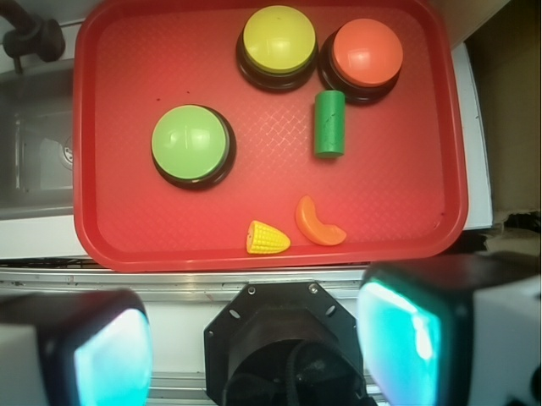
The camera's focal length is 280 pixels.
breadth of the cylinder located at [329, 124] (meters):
0.030
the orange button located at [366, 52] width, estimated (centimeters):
7.3
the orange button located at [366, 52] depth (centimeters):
26.8
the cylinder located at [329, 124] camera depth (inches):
10.8
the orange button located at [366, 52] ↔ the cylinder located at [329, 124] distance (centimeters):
8.2
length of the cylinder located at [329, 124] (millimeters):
67
